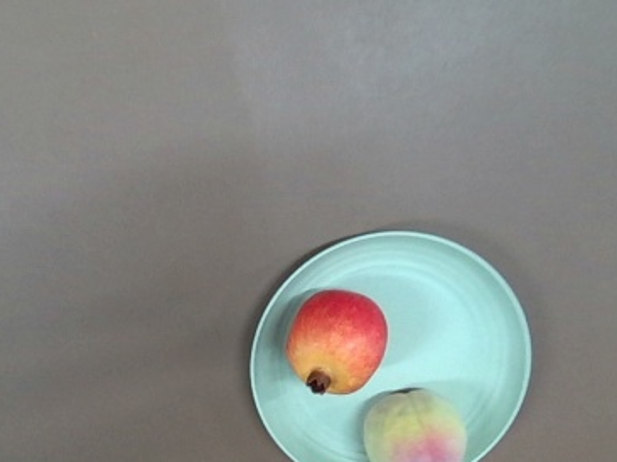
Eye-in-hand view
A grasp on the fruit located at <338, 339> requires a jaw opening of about 71 mm.
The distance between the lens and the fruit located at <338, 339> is 456 mm.
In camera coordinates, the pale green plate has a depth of 531 mm.
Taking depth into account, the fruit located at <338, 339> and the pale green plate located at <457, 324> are 128 mm apart.
